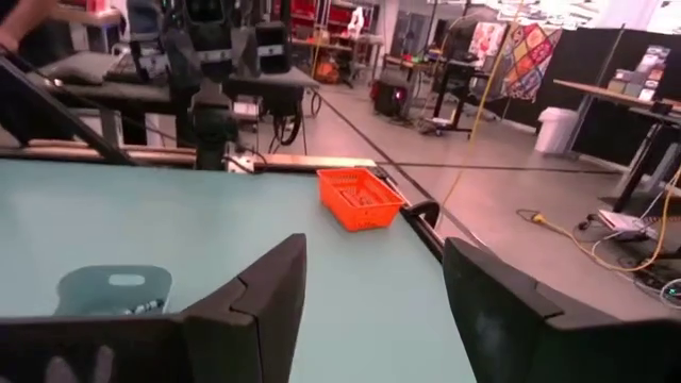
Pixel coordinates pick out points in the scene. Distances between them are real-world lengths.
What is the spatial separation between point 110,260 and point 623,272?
2868mm

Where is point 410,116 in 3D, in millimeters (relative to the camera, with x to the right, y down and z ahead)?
(898, -1088, 4913)

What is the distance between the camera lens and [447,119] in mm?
4844

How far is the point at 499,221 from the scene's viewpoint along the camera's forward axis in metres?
2.67

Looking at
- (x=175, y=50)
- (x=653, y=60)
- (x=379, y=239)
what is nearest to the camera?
(x=175, y=50)

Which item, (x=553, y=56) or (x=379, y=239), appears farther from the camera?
(x=553, y=56)

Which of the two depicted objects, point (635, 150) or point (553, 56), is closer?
point (635, 150)

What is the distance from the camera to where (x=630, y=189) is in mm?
3069

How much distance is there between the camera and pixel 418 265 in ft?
1.81

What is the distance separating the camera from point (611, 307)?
75.46 inches

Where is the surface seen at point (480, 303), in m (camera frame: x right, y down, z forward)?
(0.032, 0.026, 0.082)

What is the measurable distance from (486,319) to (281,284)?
0.155ft

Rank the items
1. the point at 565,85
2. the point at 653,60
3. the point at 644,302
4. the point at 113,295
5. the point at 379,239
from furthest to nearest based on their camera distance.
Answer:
1. the point at 565,85
2. the point at 653,60
3. the point at 644,302
4. the point at 379,239
5. the point at 113,295

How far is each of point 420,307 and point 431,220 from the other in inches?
10.32

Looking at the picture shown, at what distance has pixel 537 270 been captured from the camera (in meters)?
2.14

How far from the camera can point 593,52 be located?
4577 millimetres

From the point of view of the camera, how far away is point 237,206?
59.7 centimetres

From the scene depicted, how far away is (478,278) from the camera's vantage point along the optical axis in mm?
82

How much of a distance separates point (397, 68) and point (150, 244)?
16.015 ft

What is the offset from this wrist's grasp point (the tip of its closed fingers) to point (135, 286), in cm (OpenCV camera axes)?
(-23.0, 7.8, 24.7)

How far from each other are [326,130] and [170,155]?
333.9 cm

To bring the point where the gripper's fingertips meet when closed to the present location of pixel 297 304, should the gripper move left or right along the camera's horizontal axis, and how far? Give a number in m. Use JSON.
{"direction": "left", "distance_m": 0.024}

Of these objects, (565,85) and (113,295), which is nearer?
(113,295)

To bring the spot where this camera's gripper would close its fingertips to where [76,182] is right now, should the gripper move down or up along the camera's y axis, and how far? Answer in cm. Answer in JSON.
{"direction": "up", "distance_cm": 3.6}

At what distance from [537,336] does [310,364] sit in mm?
339

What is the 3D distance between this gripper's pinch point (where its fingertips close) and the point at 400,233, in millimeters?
529

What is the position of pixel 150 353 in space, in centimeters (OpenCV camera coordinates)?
(-2.1, 1.7, 3.7)
